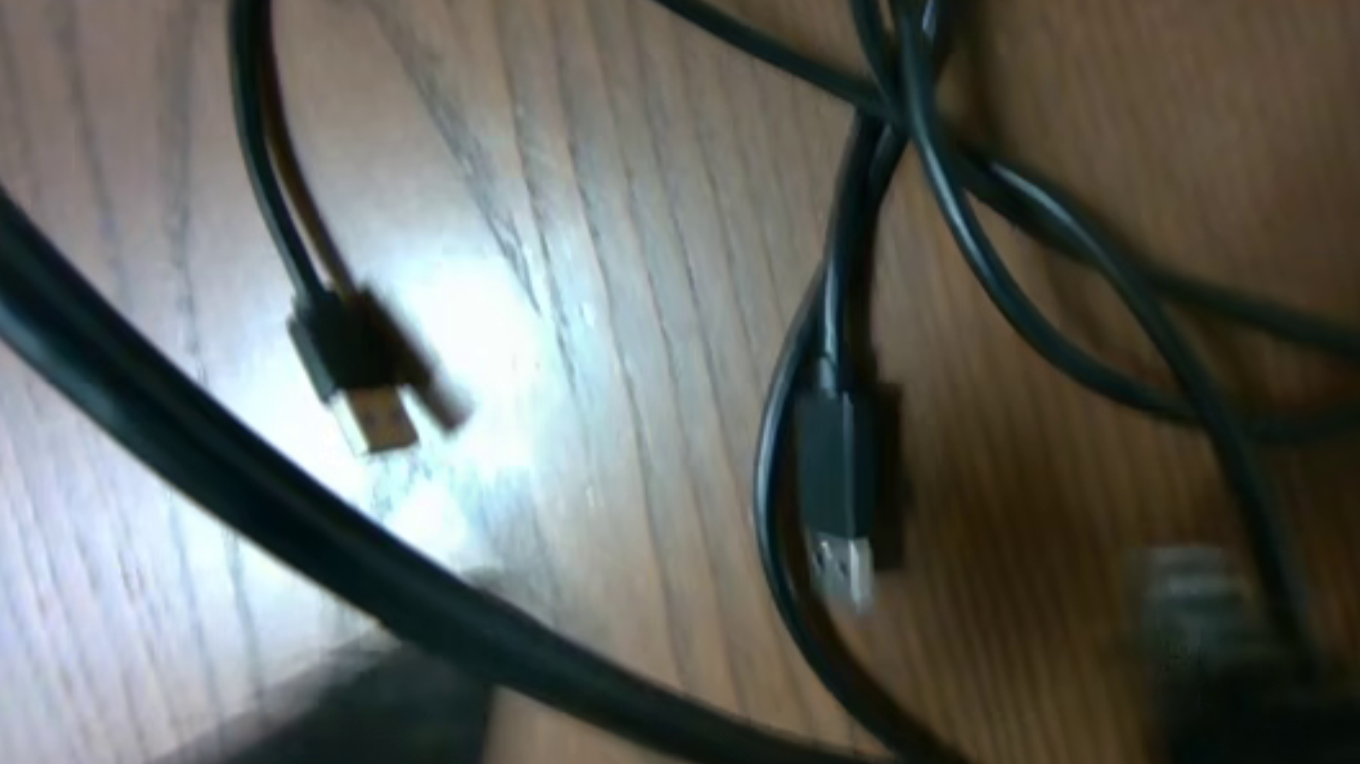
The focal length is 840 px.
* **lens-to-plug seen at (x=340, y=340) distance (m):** 0.162
